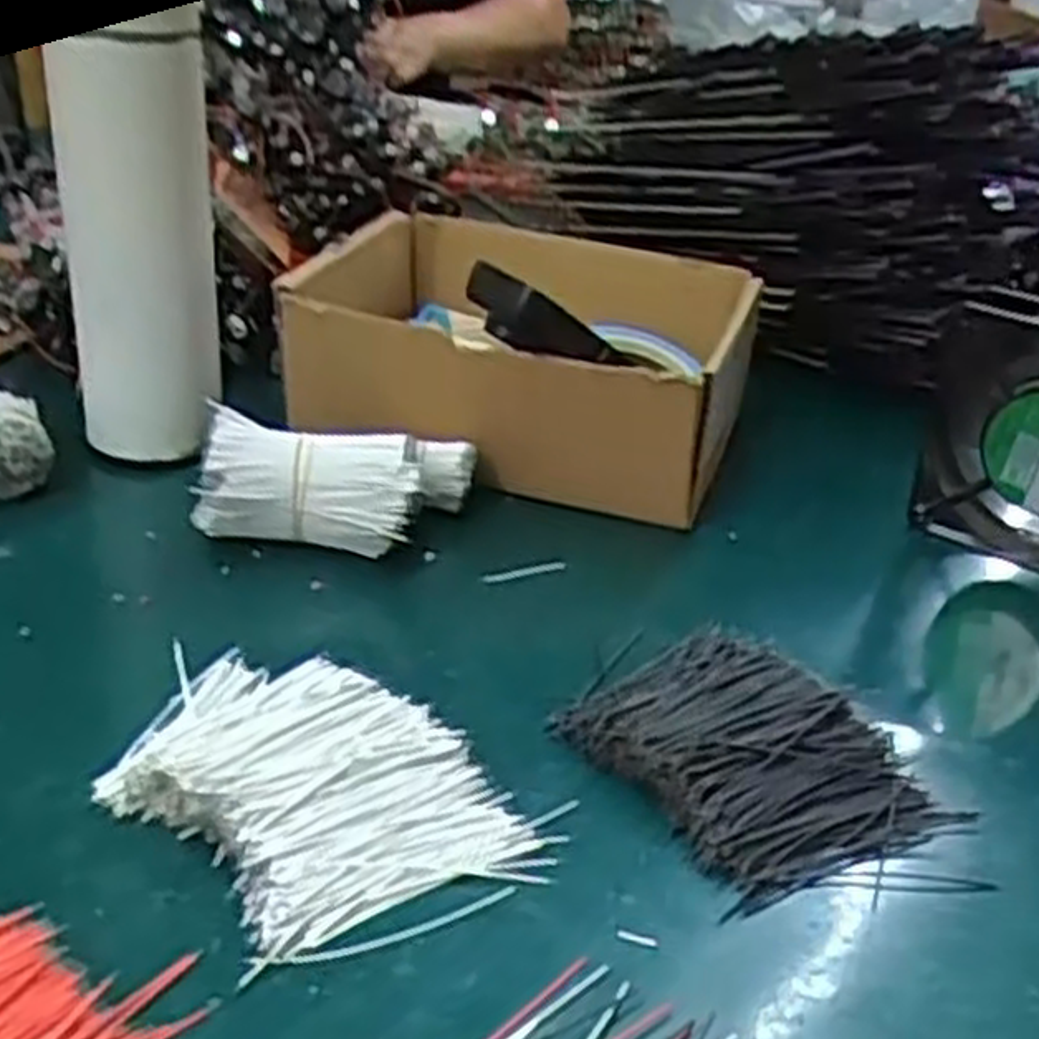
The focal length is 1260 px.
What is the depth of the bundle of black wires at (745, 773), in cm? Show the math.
Endpoints: (708, 627), (964, 891)
Physical size ≈ 13.4 cm
Size in pixels = √((964 - 708)² + (891 - 627)²) = 368 px
Distance = focal length × physical size / size in pixels = 1260 × 13.4 / 368 = 45.9 cm
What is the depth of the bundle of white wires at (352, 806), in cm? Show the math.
Endpoints: (91, 794), (558, 843)
Physical size ≈ 15.7 cm
Size in pixels = √((558 - 91)² + (843 - 794)²) = 470 px
Distance = focal length × physical size / size in pixels = 1260 × 15.7 / 470 = 42.1 cm
